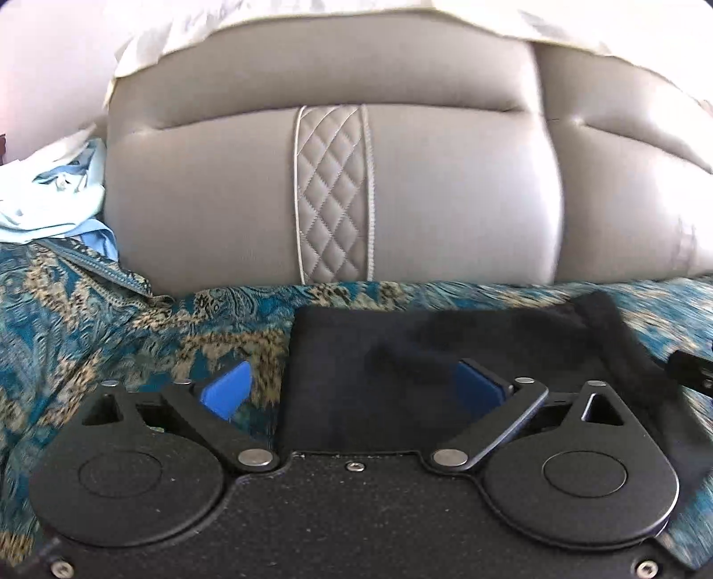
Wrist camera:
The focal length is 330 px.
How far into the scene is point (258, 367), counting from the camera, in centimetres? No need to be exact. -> 28 cm from the camera.
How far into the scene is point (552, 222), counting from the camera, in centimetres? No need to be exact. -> 41 cm from the camera.
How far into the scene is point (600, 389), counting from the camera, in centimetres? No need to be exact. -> 8 cm from the camera.
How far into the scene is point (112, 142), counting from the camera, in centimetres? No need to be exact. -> 39 cm from the camera.
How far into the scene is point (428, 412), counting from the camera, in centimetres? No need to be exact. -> 21 cm from the camera.
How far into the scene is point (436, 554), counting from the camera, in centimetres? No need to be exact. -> 4 cm from the camera.
